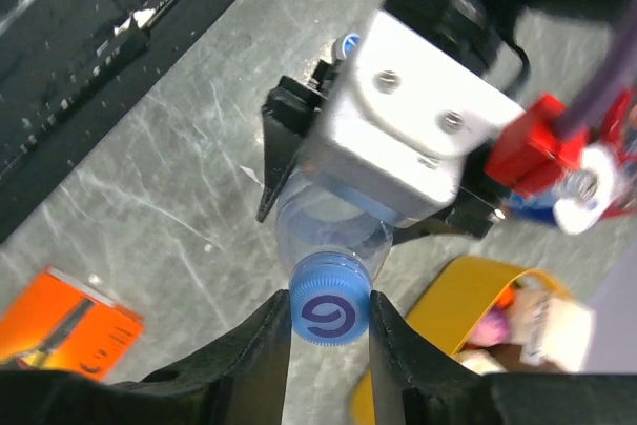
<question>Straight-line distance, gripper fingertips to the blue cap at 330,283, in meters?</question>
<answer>~0.012 meters</answer>
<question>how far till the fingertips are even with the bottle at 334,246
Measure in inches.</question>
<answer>~1.1 inches</answer>
